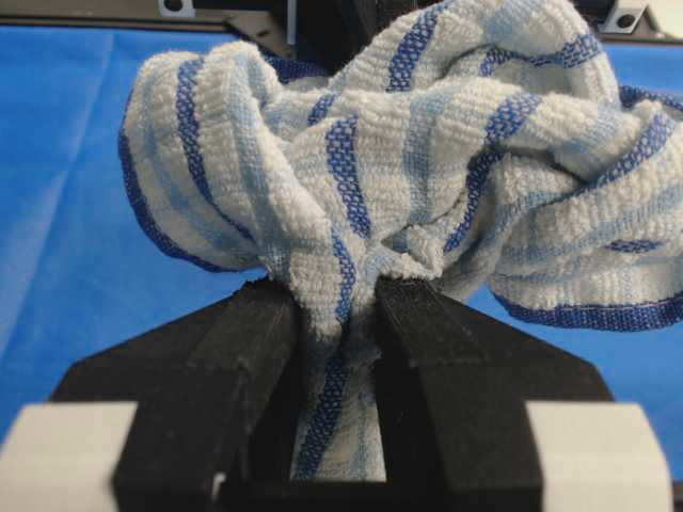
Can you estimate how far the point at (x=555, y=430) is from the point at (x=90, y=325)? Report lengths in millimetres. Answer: 383
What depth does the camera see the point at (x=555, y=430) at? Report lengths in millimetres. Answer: 74
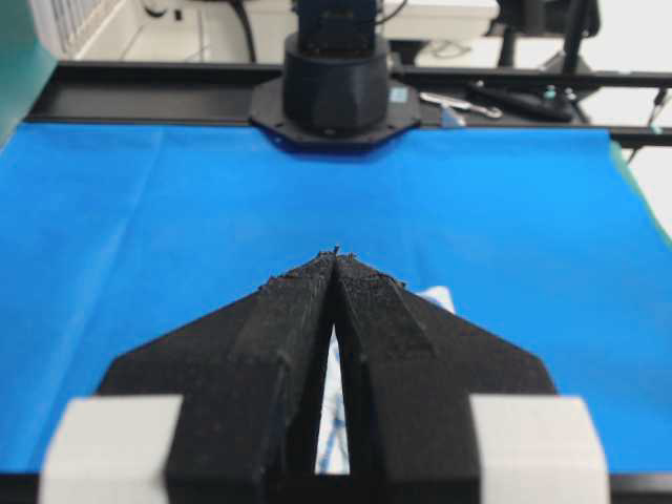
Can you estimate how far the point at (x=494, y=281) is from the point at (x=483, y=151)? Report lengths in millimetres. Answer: 621
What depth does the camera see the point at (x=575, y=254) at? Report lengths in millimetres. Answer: 602
